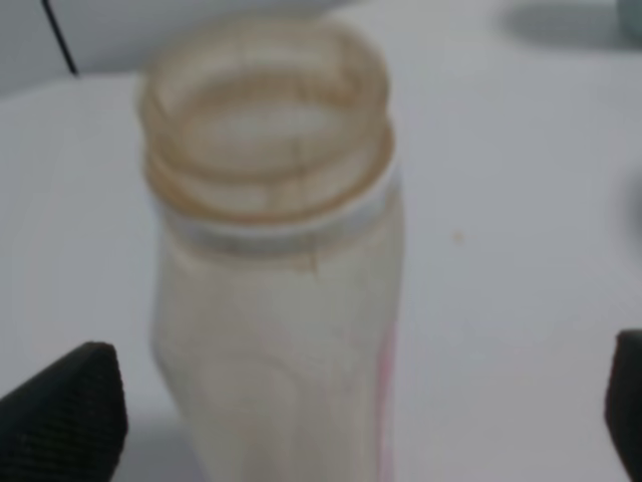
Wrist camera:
<question>Which lies at a shorter distance from the camera: point (529, 31) or point (55, 373)?</question>
<answer>point (55, 373)</answer>
<question>Guess how far point (430, 231) is from the lens. Use cm.</question>
<answer>about 26.8 cm</answer>
<question>Which of the two, point (517, 411) or point (121, 129), is further from the camera?</question>
<answer>point (121, 129)</answer>
<question>From where this photo was taken, how far away is point (456, 242)? Use cm.</question>
<answer>about 26.1 cm</answer>
<question>From where this photo was taken, how far away is point (498, 443)? Use cm.</question>
<answer>about 19.0 cm</answer>
<question>Estimate the distance that separates point (529, 31) and point (121, 129). Use cm.</question>
<answer>about 29.2 cm</answer>
<question>If you stretched a string from point (517, 411) straight to point (456, 242), how long would it be? Use cm.</question>
<answer>about 8.4 cm</answer>
